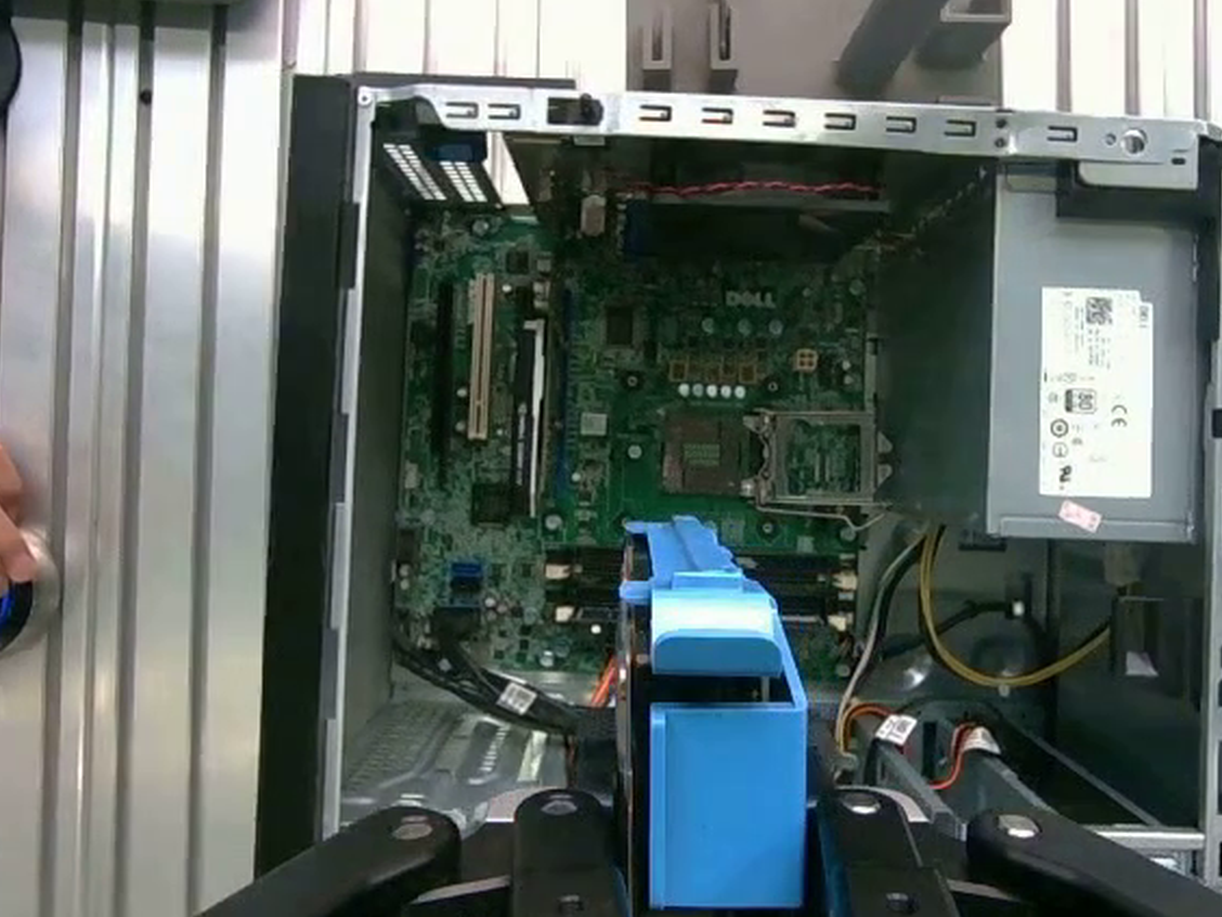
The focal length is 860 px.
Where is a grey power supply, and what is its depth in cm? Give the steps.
Pixel: (1034, 321)
Opposite edges: (1037, 536), (1045, 176)
Span in the image = √((1045 − 1037)² + (536 − 176)²) = 360 px
Real span ≈ 13.5 cm
Distance from the camera = focal length × real span / span in the image = 860 × 13.5 / 360 = 32.2 cm
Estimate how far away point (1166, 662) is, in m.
0.317
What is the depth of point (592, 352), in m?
0.458
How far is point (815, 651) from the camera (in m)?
0.456
